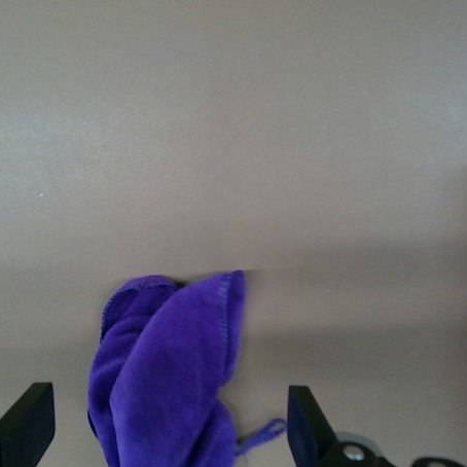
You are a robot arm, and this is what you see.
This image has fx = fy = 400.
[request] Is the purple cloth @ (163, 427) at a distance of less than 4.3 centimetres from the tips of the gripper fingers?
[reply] No
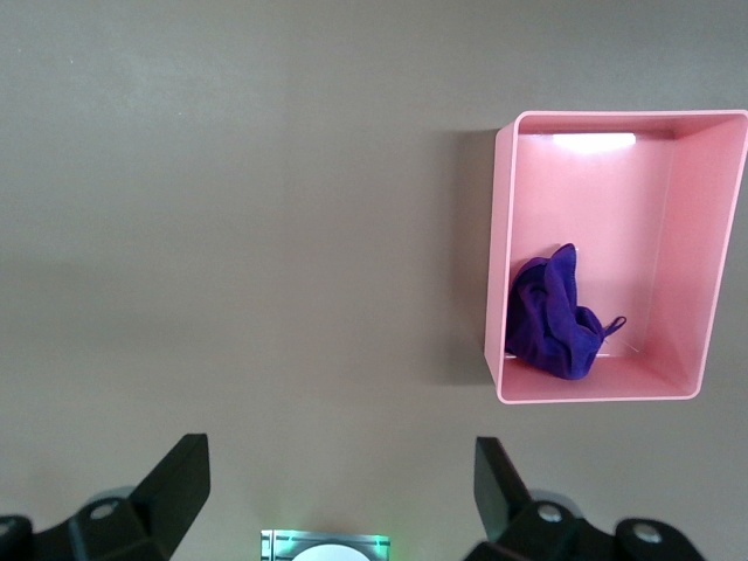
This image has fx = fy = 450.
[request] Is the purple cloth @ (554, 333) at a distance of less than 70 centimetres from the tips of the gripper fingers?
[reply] Yes
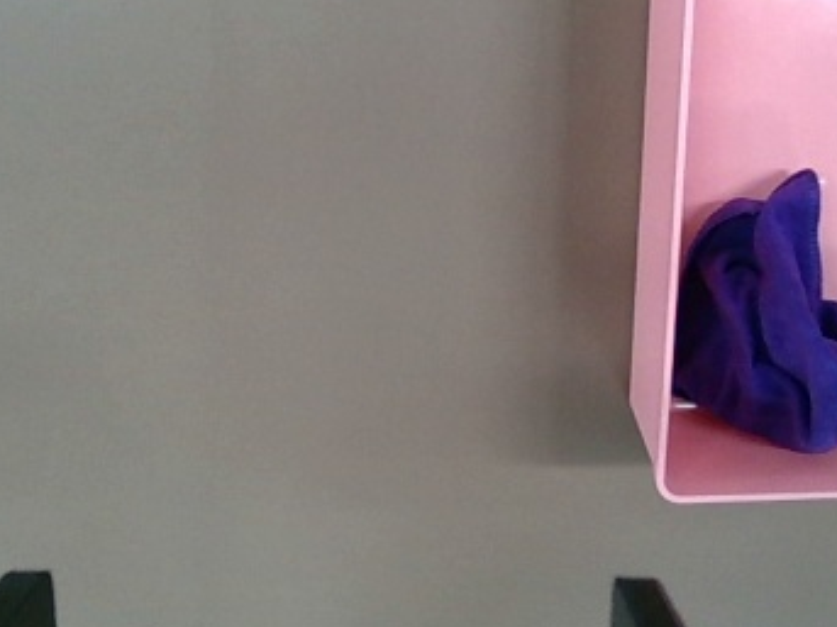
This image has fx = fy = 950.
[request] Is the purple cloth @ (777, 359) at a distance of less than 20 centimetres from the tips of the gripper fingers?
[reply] No
